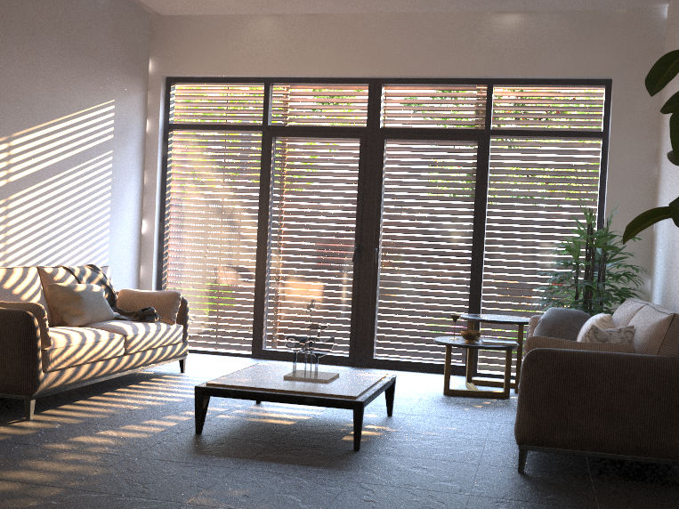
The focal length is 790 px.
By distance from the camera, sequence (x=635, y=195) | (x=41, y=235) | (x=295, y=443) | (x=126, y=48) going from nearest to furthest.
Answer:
(x=295, y=443) → (x=41, y=235) → (x=635, y=195) → (x=126, y=48)

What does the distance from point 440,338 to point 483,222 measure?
56.7 inches

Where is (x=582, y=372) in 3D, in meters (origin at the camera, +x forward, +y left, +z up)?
(4.10, -1.28, -0.62)

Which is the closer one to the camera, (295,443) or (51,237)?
(295,443)

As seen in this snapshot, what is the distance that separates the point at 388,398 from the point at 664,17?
4443 mm

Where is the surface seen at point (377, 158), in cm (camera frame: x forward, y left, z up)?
(792, -39, 96)

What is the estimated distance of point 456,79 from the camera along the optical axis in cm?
774

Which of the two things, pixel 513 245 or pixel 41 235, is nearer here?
pixel 41 235

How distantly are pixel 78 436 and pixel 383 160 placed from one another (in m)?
4.33

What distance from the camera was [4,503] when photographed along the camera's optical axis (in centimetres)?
339

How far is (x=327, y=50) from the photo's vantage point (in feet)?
26.1

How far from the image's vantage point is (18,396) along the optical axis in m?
4.97

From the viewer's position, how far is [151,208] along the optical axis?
8.41 m

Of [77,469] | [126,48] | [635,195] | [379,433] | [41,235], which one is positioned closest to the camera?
[77,469]

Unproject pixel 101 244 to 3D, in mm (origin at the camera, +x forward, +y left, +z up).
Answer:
(7683, 2283, 96)

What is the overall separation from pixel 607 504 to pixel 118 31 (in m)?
6.33

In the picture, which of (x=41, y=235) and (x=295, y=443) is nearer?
(x=295, y=443)

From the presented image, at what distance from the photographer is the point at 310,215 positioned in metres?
8.16

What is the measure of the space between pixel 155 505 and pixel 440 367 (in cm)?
467

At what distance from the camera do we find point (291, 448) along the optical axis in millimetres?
4544

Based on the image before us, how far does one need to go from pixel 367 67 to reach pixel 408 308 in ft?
7.99

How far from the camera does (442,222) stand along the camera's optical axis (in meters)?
7.83

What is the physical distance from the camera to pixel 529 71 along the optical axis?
24.5ft
